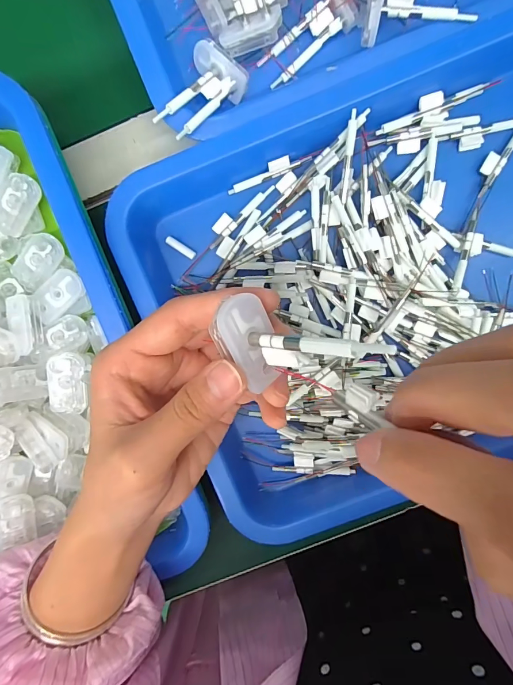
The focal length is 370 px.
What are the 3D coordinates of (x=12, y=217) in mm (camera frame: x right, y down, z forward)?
(-150, -77, 227)

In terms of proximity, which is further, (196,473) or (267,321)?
(196,473)

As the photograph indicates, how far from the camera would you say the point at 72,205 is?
216 mm

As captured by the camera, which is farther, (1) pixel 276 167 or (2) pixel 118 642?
(1) pixel 276 167

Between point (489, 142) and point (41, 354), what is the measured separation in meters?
0.326

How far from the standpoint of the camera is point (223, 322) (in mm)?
131

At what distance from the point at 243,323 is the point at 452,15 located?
0.751 feet

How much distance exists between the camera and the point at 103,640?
0.201 metres

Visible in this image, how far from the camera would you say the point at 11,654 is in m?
0.181

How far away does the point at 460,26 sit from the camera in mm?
212

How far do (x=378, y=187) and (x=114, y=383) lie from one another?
0.667 feet

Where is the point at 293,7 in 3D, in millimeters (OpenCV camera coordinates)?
(22, -205, 225)

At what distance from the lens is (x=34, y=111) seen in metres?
0.211

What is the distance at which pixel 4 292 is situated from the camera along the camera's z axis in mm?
237

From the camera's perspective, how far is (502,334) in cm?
9.5

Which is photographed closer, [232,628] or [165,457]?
[165,457]

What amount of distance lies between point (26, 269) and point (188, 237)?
10.5 cm

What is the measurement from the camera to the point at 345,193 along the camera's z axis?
0.240m

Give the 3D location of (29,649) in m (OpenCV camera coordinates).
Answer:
(-0.114, 0.154, 0.184)

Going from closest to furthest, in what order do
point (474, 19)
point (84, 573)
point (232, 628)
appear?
1. point (84, 573)
2. point (474, 19)
3. point (232, 628)

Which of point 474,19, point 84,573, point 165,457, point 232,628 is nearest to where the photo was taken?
point 165,457

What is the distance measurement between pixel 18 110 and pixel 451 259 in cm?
28.4

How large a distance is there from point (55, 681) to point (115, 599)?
39 millimetres
